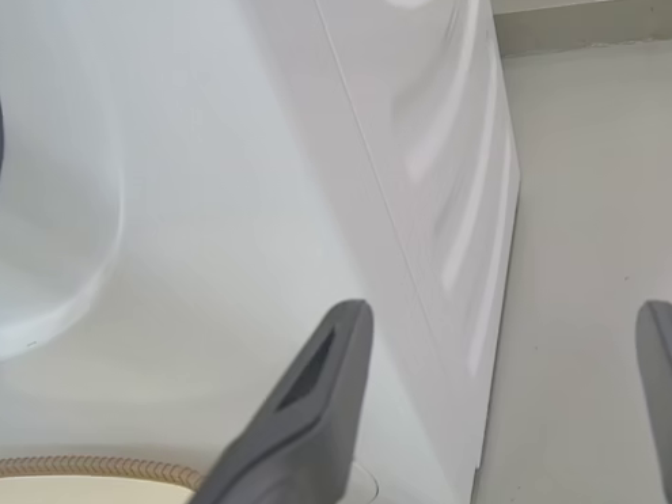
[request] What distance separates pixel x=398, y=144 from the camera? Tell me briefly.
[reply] Maybe 36.5 cm.
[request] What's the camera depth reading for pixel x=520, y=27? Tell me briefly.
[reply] It's 100.3 cm away.
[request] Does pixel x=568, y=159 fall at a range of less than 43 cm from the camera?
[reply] No
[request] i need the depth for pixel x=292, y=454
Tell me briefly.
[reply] That's 7.8 cm.
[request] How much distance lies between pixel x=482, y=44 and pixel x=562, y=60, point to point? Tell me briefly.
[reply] Somewhere around 45.7 cm.
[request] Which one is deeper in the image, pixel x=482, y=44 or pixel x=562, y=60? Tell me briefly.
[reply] I'd go with pixel x=562, y=60.
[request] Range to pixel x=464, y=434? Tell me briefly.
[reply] Close to 45.9 cm.
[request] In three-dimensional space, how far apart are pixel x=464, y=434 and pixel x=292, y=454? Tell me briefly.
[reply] I'd say 40.7 cm.
